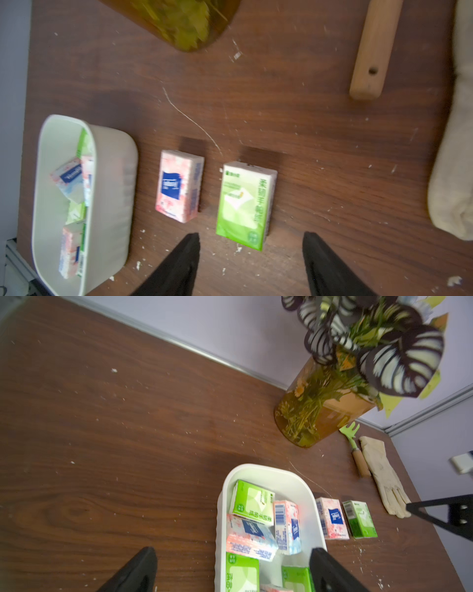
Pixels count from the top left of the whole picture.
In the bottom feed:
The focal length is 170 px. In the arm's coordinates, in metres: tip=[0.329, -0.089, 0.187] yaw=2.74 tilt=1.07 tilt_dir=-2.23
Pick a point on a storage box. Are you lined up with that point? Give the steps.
Storage box: at (266, 468)
Where the gripper would land if it went straight down: (185, 559)
Error right in the image: about 0.099 m
Error up in the image: about 0.118 m
Image right, in the arm's axes = (cos(yaw), sin(yaw)) = (cos(2.74), sin(2.74)) = (-0.920, 0.391)
Image up, in the arm's axes = (-sin(yaw), cos(yaw)) = (-0.391, -0.920)
Move = error right * image right + error up * image up = 0.099 * (-0.920, 0.391) + 0.118 * (-0.391, -0.920) = (-0.137, -0.070) m
Target = tip + move = (0.329, -0.089) + (-0.137, -0.070) = (0.192, -0.159) m
Length of the move = sqrt((-0.137)^2 + (-0.070)^2) = 0.154 m
Lined up (within 0.02 m)? 0.154 >= 0.02, so no
